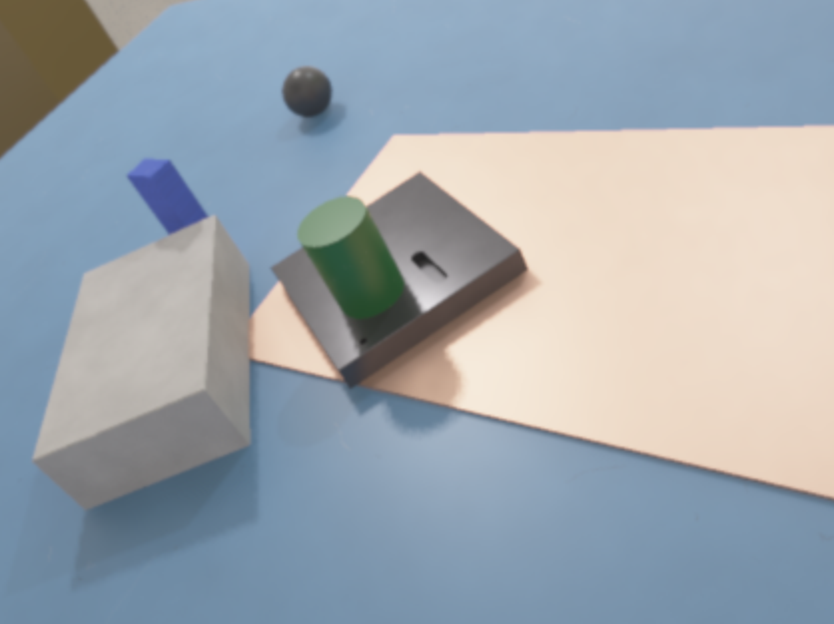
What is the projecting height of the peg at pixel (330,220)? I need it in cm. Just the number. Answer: 5.4
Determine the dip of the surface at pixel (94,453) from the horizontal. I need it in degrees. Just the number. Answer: 90
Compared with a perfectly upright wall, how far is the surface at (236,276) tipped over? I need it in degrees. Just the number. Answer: 0
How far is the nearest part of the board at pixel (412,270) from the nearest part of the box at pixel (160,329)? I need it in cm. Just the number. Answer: 2.4
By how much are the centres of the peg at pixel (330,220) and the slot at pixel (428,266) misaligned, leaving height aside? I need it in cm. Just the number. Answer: 3.4
